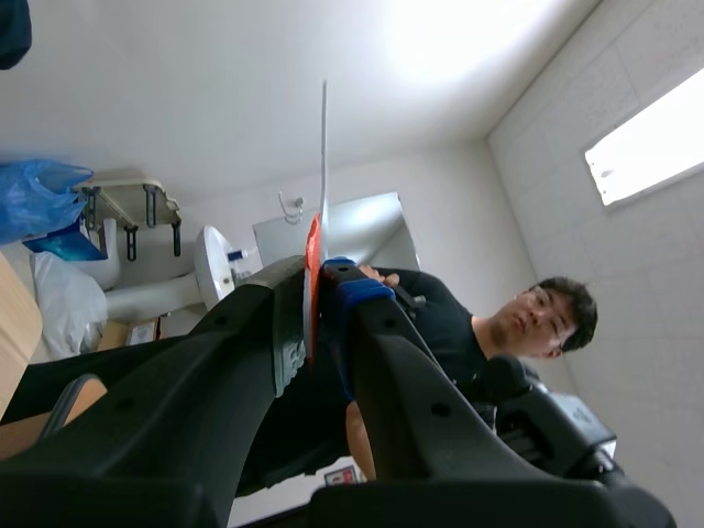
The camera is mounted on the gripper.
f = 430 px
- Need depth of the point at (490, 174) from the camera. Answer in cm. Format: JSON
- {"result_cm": 269.7}
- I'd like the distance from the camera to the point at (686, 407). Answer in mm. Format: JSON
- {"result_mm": 1736}
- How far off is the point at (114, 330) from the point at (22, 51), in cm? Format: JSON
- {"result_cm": 172.4}
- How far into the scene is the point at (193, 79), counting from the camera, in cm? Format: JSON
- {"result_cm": 153.3}
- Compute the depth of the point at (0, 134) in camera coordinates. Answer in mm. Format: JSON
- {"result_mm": 1530}
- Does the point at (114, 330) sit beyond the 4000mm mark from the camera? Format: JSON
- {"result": false}
